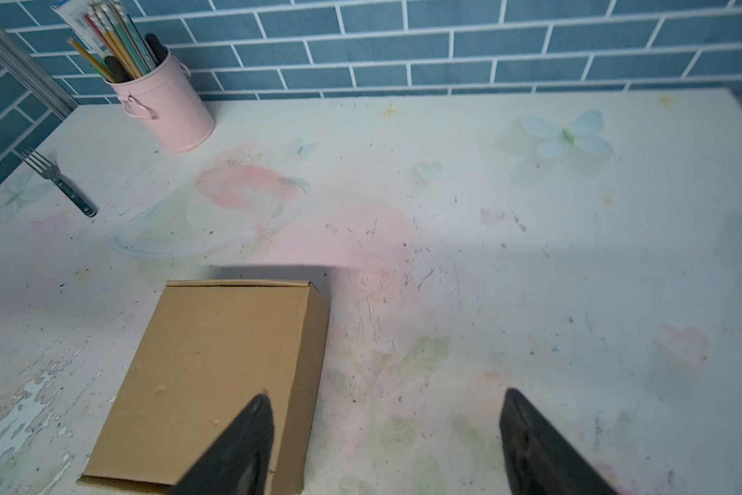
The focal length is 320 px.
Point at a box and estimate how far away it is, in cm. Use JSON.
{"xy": [234, 337], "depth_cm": 27.9}
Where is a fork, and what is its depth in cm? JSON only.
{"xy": [47, 169], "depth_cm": 54.4}
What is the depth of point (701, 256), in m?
0.317
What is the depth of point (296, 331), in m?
0.274
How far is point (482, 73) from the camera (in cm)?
48.4
